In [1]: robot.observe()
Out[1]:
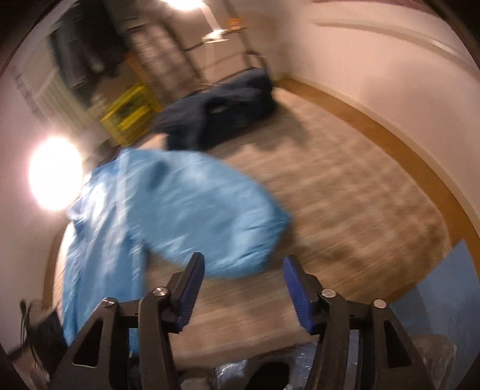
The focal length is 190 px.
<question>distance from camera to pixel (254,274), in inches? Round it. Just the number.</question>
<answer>8</answer>
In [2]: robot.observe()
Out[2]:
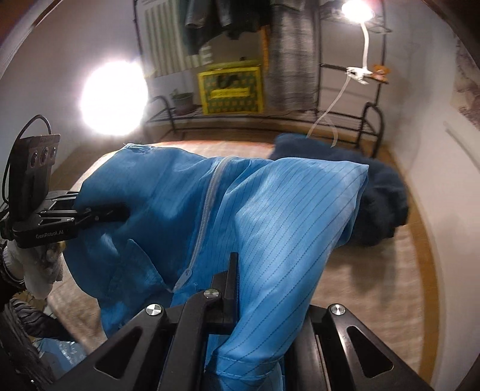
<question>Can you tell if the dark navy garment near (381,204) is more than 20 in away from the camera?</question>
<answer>no</answer>
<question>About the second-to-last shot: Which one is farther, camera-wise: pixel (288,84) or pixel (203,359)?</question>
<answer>pixel (288,84)</answer>
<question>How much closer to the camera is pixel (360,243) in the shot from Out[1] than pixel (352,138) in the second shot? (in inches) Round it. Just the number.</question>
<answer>39</answer>
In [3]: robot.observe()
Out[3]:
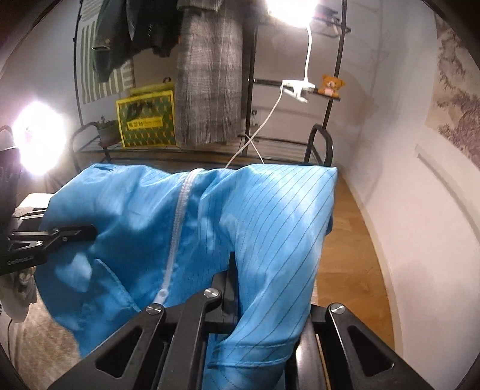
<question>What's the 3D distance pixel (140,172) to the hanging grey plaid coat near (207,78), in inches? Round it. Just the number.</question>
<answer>20</answer>
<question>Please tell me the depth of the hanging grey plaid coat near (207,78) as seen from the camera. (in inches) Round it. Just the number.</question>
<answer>20</answer>
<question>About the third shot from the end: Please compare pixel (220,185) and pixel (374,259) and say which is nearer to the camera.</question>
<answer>pixel (374,259)</answer>
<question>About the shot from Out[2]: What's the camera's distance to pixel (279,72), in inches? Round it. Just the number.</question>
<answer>24</answer>
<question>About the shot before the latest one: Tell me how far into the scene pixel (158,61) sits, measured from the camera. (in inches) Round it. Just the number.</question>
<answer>31</answer>
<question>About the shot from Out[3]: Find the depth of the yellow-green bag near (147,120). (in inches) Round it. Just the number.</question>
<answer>28</answer>
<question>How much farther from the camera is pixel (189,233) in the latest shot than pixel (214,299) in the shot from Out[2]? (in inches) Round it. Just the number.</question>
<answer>3</answer>
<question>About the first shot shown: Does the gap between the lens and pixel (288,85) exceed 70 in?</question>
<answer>no</answer>
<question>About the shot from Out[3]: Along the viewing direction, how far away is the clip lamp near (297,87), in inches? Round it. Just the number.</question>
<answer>21</answer>
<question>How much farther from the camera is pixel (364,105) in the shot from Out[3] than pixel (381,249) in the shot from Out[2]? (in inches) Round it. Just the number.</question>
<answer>25</answer>
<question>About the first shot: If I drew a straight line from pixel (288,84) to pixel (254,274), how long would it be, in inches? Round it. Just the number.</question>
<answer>61</answer>
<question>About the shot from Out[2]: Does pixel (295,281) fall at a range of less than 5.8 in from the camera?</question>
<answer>yes</answer>
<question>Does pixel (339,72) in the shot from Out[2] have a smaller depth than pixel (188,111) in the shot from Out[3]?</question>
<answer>no</answer>
